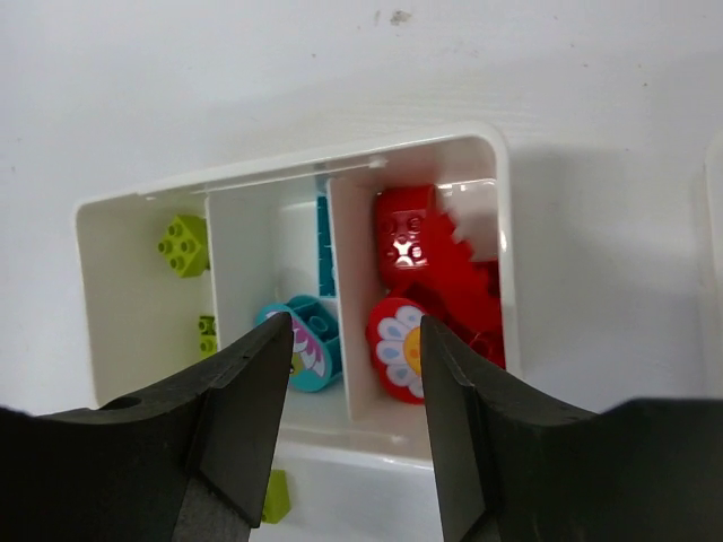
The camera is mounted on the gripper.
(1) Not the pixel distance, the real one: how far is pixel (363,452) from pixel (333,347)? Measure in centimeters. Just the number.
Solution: 8.5
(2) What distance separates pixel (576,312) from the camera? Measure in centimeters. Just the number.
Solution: 24.1
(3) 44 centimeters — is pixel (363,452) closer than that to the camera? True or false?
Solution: true
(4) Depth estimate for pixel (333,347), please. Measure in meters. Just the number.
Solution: 0.274
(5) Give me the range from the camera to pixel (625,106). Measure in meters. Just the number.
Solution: 0.223
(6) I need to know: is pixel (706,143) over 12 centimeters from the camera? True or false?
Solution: true
